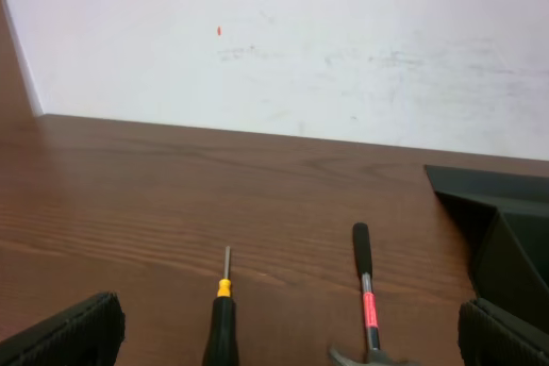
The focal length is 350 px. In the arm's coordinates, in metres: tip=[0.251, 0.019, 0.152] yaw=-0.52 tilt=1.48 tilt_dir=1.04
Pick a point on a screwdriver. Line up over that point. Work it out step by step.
Screwdriver: pixel (225, 325)
Where the gripper would land: below the picture
Offset right in the picture: about -0.044 m
Offset up in the picture: about 0.111 m
Picture right, in the arm's axes = (cos(yaw), sin(yaw)) = (cos(-0.52), sin(-0.52)) = (0.868, -0.497)
Picture up, in the arm's axes = (-sin(yaw), cos(yaw)) = (0.497, 0.868)
Move = offset right * picture right + offset up * picture up = -0.044 * (0.868, -0.497) + 0.111 * (0.497, 0.868) = (0.017, 0.118) m
Target = tip + move = (0.251, 0.019) + (0.017, 0.118) = (0.268, 0.137) m
Length of the move = sqrt(0.017^2 + 0.118^2) = 0.119 m
Lined up before moving (within 0.02 m)? 0.119 >= 0.02, so no
